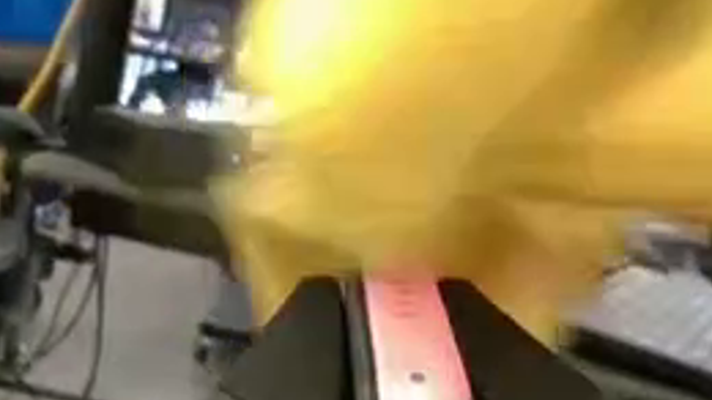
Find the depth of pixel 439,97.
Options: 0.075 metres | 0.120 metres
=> 0.120 metres
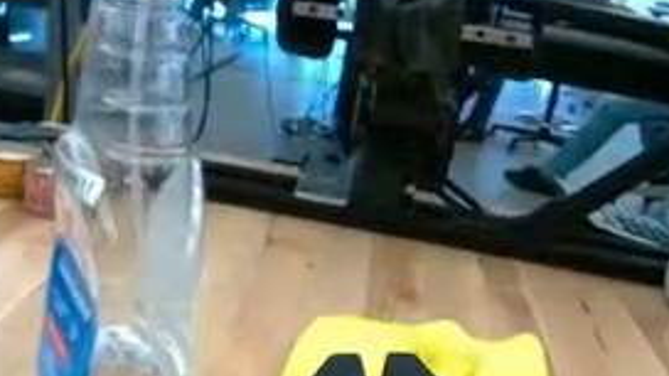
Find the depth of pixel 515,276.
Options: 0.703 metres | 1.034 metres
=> 0.703 metres
